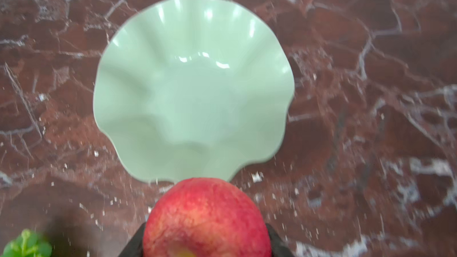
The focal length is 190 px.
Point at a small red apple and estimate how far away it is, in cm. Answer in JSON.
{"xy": [207, 246], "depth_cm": 6.8}
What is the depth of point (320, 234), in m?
0.233
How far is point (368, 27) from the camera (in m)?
0.308
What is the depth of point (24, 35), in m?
0.322
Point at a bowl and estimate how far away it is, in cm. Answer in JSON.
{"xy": [194, 88], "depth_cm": 28.0}
